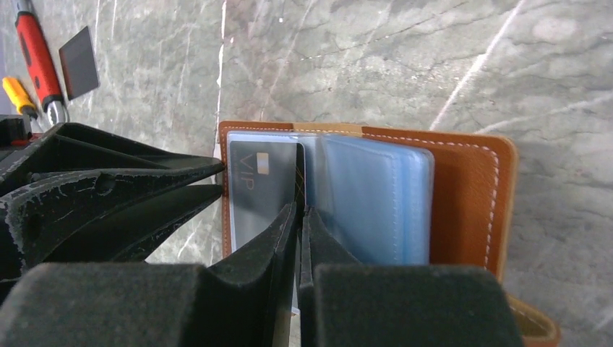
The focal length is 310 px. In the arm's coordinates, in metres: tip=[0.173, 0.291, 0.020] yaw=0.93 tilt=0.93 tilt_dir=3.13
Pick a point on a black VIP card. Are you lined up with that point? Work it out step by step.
Black VIP card: pixel (267, 163)
Where the gripper would land if it went straight down: (313, 206)
Offset right in the image ≈ -0.021 m
Offset up in the image ≈ 0.022 m
Image right, in the arm's axes = (cos(yaw), sin(yaw)) = (cos(0.93), sin(0.93)) = (0.598, 0.802)
Image up, in the arm's axes = (-sin(yaw), cos(yaw)) = (-0.802, 0.598)
Move = offset right × image right + offset up × image up = -0.021 × (0.598, 0.802) + 0.022 × (-0.802, 0.598) = (-0.030, -0.004) m
Goal = tip + move = (0.173, 0.291) + (-0.030, -0.004) = (0.143, 0.287) m
Distance to move = √((-0.030)² + (-0.004)²) = 0.030 m
Lined up (within 0.02 m)? 0.030 ≥ 0.02, so no
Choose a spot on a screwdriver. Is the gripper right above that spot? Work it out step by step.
Screwdriver: pixel (41, 70)
Where the gripper would land if it went straight down: (313, 206)
Offset right in the image ≈ -0.351 m
Offset up in the image ≈ 0.095 m
Image right, in the arm's axes = (cos(yaw), sin(yaw)) = (cos(0.93), sin(0.93)) = (0.598, 0.802)
Image up, in the arm's axes = (-sin(yaw), cos(yaw)) = (-0.802, 0.598)
Move = offset right × image right + offset up × image up = -0.351 × (0.598, 0.802) + 0.095 × (-0.802, 0.598) = (-0.286, -0.225) m
Goal = tip + move = (0.173, 0.291) + (-0.286, -0.225) = (-0.113, 0.066) m
Distance to move = √((-0.286)² + (-0.225)²) = 0.364 m
Lined up (within 0.02 m)? 0.364 ≥ 0.02, so no
